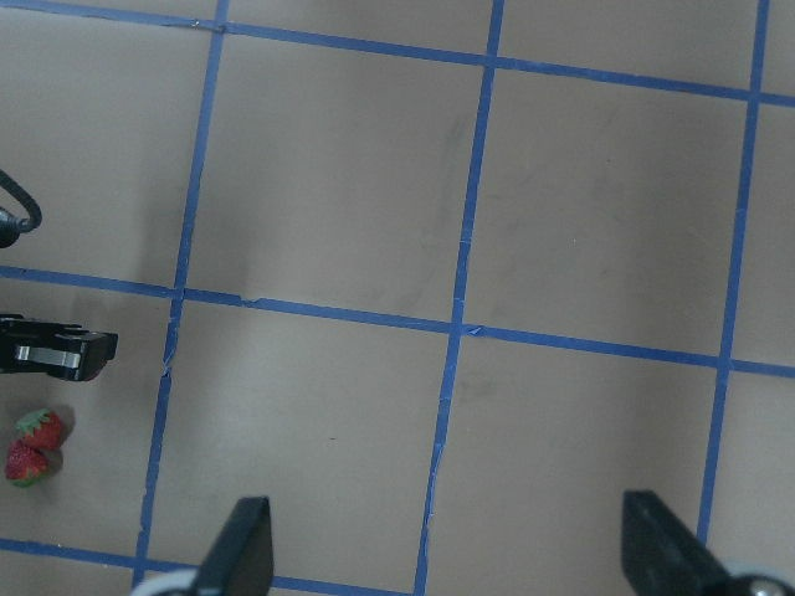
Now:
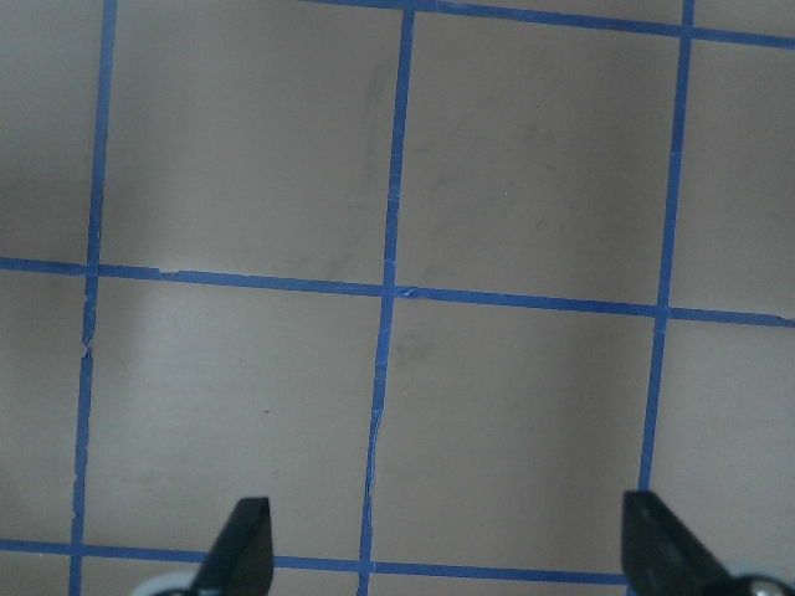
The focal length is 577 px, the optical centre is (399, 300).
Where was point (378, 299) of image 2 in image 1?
[445, 336]
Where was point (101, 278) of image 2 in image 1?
[186, 302]
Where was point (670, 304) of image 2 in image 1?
[732, 356]
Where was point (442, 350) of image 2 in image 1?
[506, 389]
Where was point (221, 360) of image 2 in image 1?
[293, 386]
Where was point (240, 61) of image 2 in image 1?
[329, 107]
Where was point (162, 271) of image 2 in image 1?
[243, 298]
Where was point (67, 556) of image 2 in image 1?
[130, 569]
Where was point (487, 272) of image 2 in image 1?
[553, 315]
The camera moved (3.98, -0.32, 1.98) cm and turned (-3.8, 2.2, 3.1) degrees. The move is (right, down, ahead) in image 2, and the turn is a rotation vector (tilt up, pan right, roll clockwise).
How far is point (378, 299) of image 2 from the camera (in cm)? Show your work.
In image 1: (445, 336)
Lens distortion: small
Without the rotation = (445, 336) rotated by (3.8, -2.2, -3.1) degrees = (424, 296)
Parallax in x = 424 − 378 = 46 px
Pixels from centre = 424 − 399 = 25 px
Depth = (focal length × move right − pixels from centre × move ahead) ÷ parallax = (577 × 3.98 − 25 × 1.98) ÷ 46 = (2296.46 − 49.5) ÷ 46 = 2246.96 ÷ 46 = 48.8 cm
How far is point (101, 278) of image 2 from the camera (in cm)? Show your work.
In image 1: (186, 302)
Lens distortion: small
Without the rotation = (186, 302) rotated by (3.8, -2.2, -3.1) degrees = (160, 276)
Parallax in x = 160 − 101 = 59 px
Pixels from centre = 160 − 399 = -239 px
Depth = (focal length × move right − pixels from centre × move ahead) ÷ parallax = (577 × 3.98 − (-239) × 1.98) ÷ 59 = (2296.46 − (-473.22)) ÷ 59 = 2769.68 ÷ 59 = 46.9 cm
